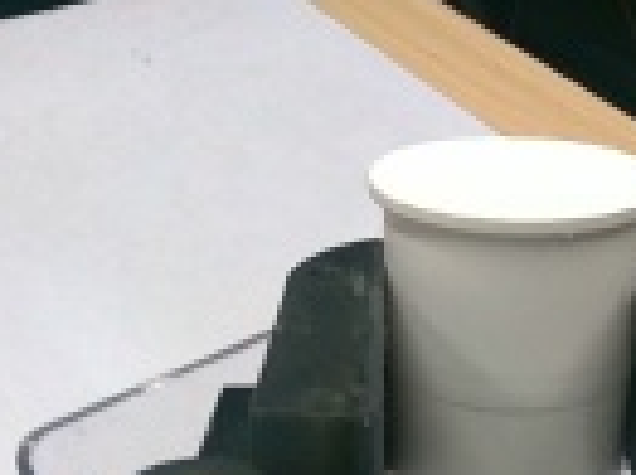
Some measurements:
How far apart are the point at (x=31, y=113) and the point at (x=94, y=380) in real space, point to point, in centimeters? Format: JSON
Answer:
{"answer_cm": 16.3}
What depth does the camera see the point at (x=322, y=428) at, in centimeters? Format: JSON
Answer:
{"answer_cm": 7.1}
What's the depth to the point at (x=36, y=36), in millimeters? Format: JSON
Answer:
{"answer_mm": 509}
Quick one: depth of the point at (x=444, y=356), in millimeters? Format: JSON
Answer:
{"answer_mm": 87}
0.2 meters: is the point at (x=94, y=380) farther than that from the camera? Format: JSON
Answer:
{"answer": true}
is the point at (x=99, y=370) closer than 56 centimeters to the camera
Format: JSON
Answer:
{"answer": true}
